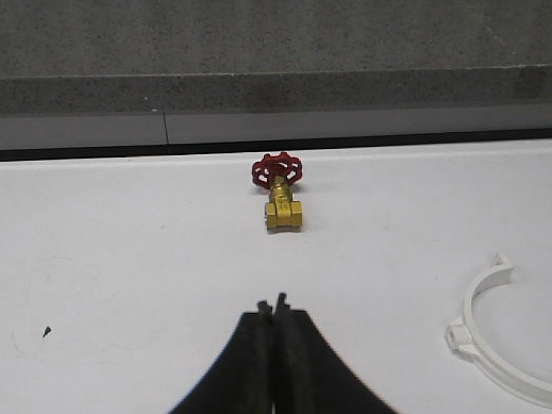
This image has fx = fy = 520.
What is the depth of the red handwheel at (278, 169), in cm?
52.0
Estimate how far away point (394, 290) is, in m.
0.444
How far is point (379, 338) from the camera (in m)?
0.407
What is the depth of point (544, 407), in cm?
36.6
